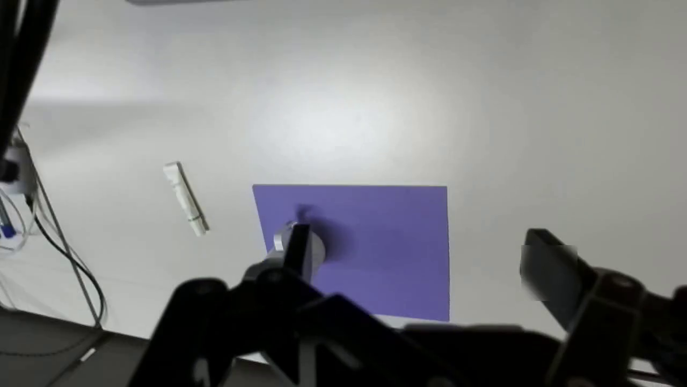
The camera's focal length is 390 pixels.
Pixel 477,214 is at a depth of 23.4 in.
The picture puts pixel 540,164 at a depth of 21.2 in.
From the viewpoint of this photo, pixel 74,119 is 28.0 in away.
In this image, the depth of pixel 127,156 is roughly 28.4 in.
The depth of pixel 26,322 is 41.9 in.
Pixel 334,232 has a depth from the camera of 26.6 in.
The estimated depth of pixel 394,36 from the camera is 20.2 in.
